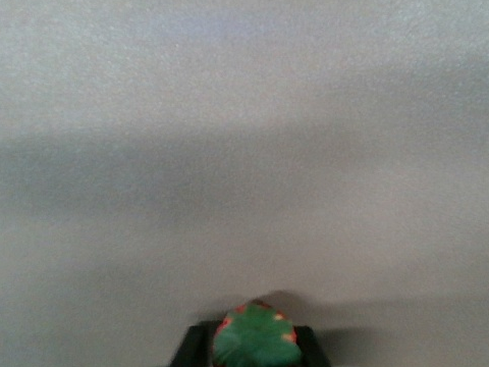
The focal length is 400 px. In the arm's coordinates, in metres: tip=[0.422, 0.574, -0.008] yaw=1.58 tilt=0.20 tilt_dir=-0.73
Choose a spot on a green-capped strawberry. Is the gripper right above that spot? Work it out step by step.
Green-capped strawberry: pixel (254, 348)
Where the gripper would land: (252, 345)
Offset right in the image ~ 0.006 m
Offset up in the image ~ 0.019 m
Image right, in the arm's axes = (cos(yaw), sin(yaw)) = (cos(1.58), sin(1.58)) = (-0.009, 1.000)
Image up, in the arm's axes = (-sin(yaw), cos(yaw)) = (-1.000, -0.009)
Move = offset right * image right + offset up * image up = 0.006 * (-0.009, 1.000) + 0.019 * (-1.000, -0.009) = (-0.019, 0.006) m
Target = tip + move = (0.422, 0.574) + (-0.019, 0.006) = (0.403, 0.580) m
Length of the move = sqrt((-0.019)**2 + 0.006**2) = 0.01992 m
Lined up (within 0.02 m)? 0.01992 < 0.02, so yes
